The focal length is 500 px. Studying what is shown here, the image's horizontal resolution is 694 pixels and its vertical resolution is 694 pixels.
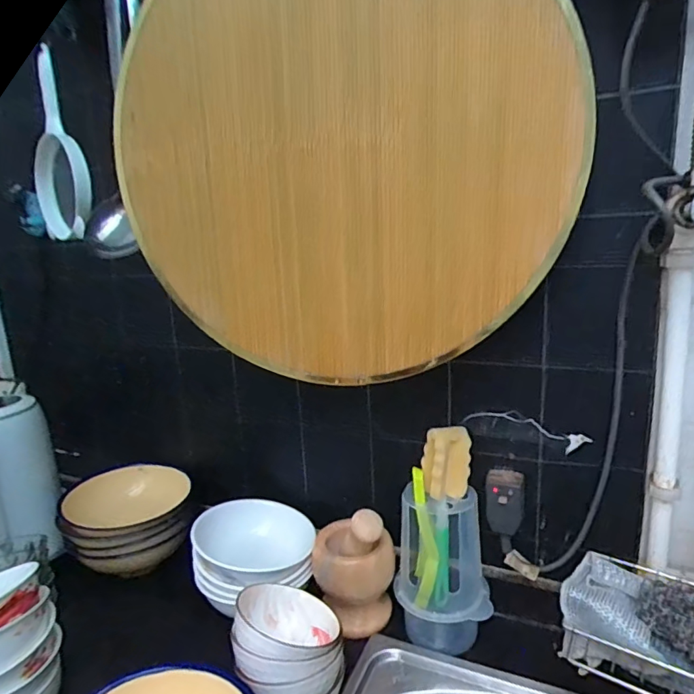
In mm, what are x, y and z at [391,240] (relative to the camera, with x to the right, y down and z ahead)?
(44, -104, 489)

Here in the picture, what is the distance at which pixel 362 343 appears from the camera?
0.52m

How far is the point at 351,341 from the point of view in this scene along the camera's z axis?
0.52 m

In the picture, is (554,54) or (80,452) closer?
(554,54)

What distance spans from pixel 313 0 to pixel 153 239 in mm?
285

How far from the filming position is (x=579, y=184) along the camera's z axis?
450 millimetres

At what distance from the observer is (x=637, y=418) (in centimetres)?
54.2

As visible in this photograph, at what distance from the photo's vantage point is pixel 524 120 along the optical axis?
0.45 meters

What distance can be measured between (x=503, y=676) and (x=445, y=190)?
546 millimetres

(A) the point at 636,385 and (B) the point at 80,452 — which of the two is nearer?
(A) the point at 636,385

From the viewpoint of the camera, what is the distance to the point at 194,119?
492 mm

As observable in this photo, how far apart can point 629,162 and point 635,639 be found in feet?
1.43

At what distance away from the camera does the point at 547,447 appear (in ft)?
1.91

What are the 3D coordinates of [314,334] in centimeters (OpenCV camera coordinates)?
(-3.5, -1.3, 52.8)

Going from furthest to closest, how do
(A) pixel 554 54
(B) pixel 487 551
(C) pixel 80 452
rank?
1. (C) pixel 80 452
2. (B) pixel 487 551
3. (A) pixel 554 54

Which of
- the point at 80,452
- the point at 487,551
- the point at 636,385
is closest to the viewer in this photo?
the point at 636,385

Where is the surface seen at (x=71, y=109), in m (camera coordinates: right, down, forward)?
(-0.335, -0.289, 0.608)

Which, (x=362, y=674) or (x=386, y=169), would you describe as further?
(x=362, y=674)

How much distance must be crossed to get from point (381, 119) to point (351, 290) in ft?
0.54

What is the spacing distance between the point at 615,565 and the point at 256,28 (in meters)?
0.61

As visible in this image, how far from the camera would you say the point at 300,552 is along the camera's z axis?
2.340ft

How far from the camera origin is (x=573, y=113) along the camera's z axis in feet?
1.44

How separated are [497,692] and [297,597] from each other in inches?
9.61
